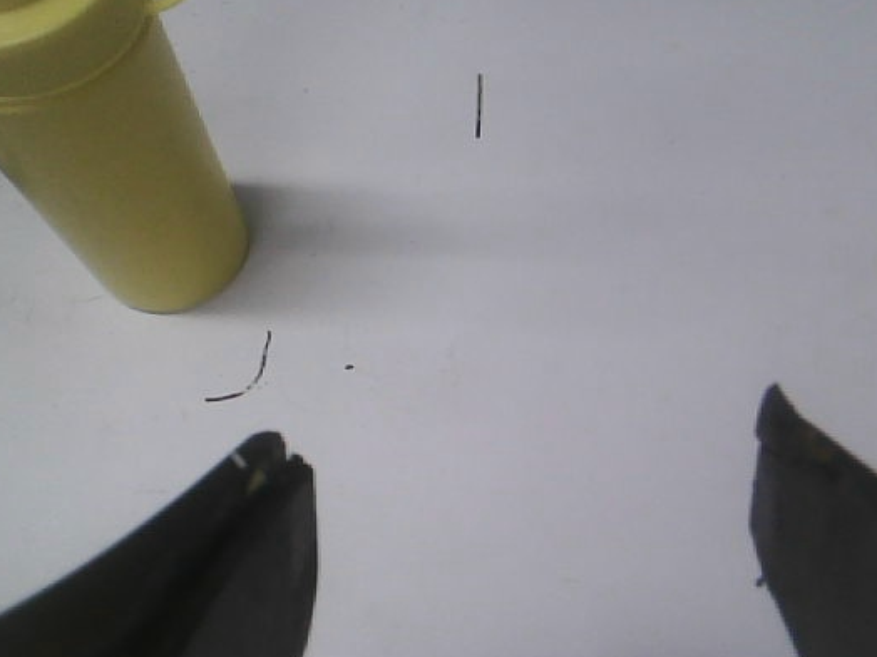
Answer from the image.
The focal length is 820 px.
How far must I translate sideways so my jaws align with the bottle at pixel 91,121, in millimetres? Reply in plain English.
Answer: The left/right displacement of the bottle at pixel 91,121 relative to the tool tip is 120 millimetres to the left.
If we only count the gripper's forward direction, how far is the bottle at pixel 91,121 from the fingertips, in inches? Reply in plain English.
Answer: The approach-axis offset between the TCP and the bottle at pixel 91,121 is 5.1 inches.
